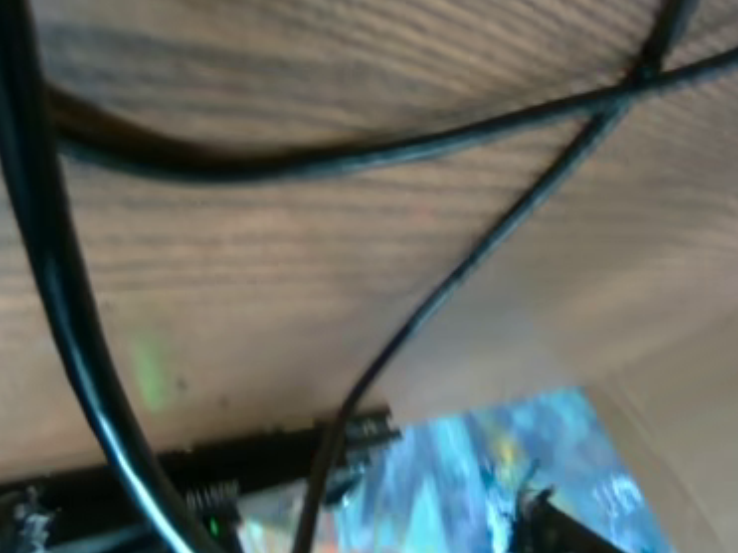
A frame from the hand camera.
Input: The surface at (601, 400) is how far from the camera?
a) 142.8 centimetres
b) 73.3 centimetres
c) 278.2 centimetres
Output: b
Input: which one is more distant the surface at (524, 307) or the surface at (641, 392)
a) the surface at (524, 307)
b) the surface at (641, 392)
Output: b
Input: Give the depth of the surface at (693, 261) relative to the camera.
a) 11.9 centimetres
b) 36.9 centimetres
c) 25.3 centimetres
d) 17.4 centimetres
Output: b
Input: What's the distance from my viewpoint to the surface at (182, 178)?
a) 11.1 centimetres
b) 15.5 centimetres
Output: a
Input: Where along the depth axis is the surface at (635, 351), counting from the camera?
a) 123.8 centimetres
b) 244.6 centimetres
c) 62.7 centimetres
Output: c
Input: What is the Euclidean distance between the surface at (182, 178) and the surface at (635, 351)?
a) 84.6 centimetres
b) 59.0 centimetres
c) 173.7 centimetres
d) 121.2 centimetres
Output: b
